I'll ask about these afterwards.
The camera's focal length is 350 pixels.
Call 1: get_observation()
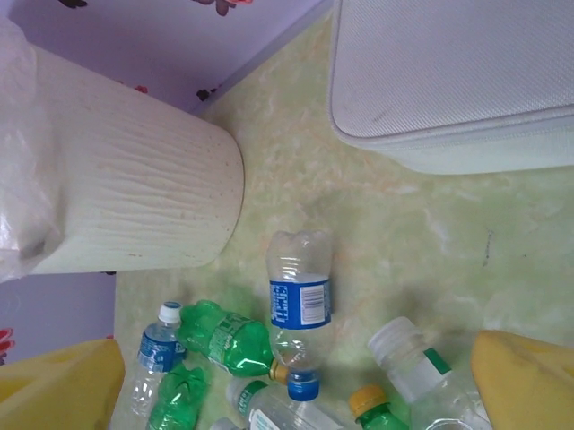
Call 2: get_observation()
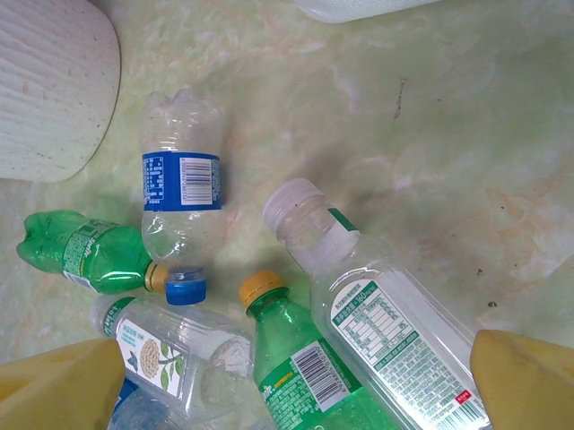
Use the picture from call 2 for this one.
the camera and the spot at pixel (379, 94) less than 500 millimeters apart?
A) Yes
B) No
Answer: A) Yes
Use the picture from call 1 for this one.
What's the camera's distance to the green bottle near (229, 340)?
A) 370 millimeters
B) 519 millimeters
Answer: A) 370 millimeters
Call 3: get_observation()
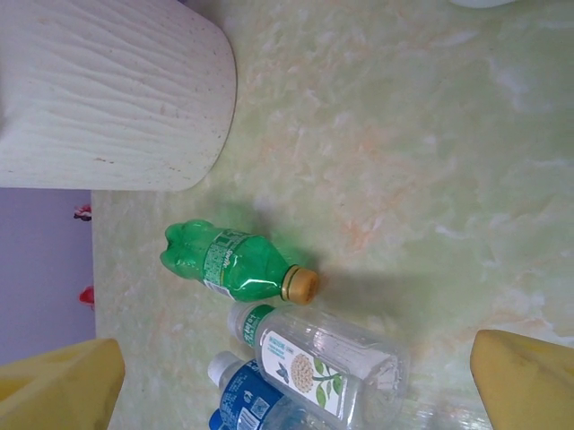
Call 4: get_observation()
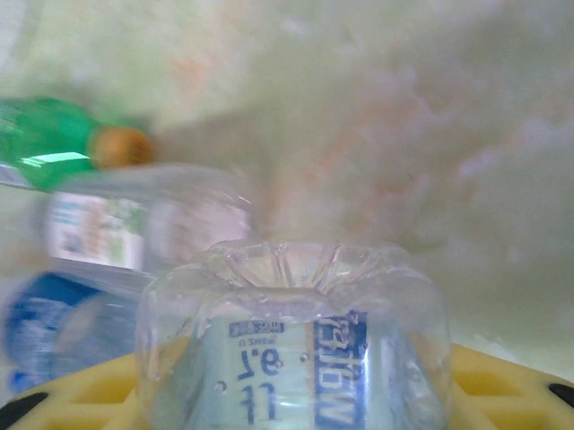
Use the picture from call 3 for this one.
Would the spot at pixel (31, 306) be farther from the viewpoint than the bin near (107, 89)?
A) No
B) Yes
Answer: B) Yes
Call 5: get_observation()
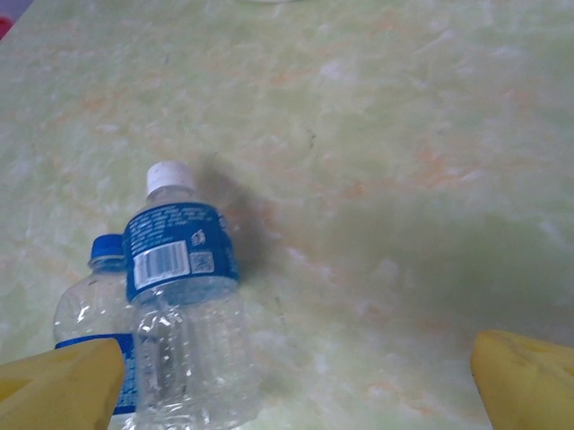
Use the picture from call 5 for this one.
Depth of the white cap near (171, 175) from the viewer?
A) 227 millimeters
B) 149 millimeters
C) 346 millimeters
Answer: A) 227 millimeters
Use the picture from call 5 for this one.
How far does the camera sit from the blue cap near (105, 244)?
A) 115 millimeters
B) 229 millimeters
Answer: B) 229 millimeters
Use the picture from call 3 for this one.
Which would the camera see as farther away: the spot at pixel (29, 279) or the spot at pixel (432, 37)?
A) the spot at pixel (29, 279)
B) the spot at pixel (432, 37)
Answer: A) the spot at pixel (29, 279)
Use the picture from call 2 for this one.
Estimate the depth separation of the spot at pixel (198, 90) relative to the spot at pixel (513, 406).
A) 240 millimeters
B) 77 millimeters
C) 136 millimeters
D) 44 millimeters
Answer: A) 240 millimeters
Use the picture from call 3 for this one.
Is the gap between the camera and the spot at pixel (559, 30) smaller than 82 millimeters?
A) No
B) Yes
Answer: A) No
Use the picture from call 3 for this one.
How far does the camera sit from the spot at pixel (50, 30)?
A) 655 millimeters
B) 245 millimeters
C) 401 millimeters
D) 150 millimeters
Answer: B) 245 millimeters
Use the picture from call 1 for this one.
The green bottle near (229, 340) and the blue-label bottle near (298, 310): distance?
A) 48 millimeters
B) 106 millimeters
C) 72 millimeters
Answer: B) 106 millimeters
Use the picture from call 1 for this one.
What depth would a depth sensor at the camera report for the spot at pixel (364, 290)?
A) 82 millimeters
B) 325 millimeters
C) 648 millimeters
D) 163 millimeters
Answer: B) 325 millimeters
